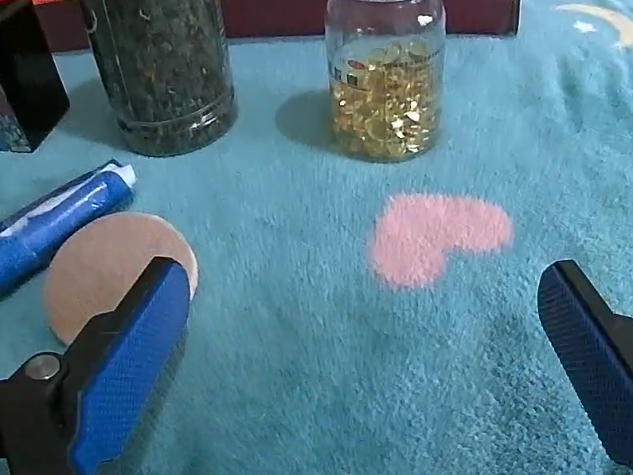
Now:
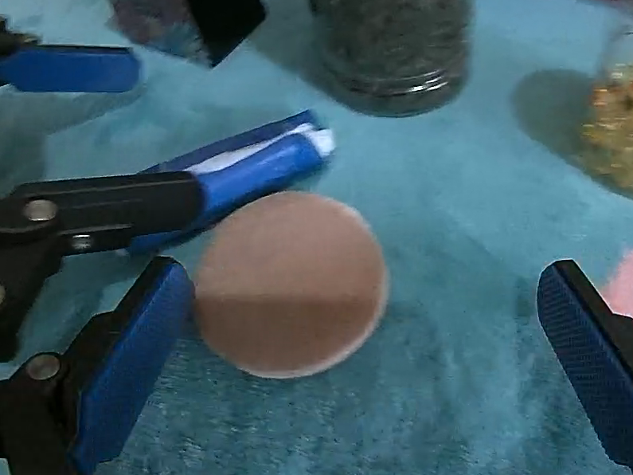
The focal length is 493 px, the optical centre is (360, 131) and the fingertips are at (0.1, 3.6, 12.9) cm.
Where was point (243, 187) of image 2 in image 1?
[69, 223]
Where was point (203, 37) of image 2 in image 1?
[21, 127]
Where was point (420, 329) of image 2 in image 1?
[231, 293]
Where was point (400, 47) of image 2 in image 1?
[173, 91]
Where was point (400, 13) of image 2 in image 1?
[167, 62]
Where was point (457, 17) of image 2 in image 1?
[213, 61]
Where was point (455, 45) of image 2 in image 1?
[217, 85]
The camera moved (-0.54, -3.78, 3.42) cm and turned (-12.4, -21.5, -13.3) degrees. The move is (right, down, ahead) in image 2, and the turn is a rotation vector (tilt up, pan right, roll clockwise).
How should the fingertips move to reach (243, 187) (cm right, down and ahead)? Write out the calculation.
Match in image 1: (69, 223)
Lens distortion: large, but it mostly cancels out here
Without the rotation = (69, 223) rotated by (12.4, 21.5, 13.3) degrees = (282, 70)
Shift in y = 70 - 187 = -117 px
Pixels from centre = 70 - 131 = -61 px
Depth = (focal length * move down - pixels from centre * move ahead) / shift = (493 * (-3.78) - (-61) * 3.42) / (-117) = (-1863.54 - (-208.62)) / (-117) = -1654.92 / (-117) = 14.1 cm
Right of the camera = (x - centre x) * depth / focal length = (243 - 360) * 14.1 / 493 = -3.3 cm
Down from the camera = (y - centre y) * depth / focal length = (187 - 131) * 14.1 / 493 = 1.6 cm
From the fingertips = (right, down, depth) - fingertips = (-3.3, 1.6, 14.1) - (0.1, 3.6, 12.9) = (-3.4, -2.0, 1.2) cm
Between the fingers? no
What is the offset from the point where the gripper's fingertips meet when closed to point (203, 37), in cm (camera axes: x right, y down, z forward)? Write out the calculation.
Match in image 1: (21, 127)
Lens distortion: too large to triangulate
Estimated depth ~ 19.3 cm
Right of the camera ~ -6.5 cm
Down from the camera ~ -3.9 cm
From the fingertips = (right, down, depth) - fingertips = (-6.5, -3.9, 19.3) - (0.1, 3.6, 12.9) = (-6.6, -7.5, 6.4) cm
Between the fingers? no
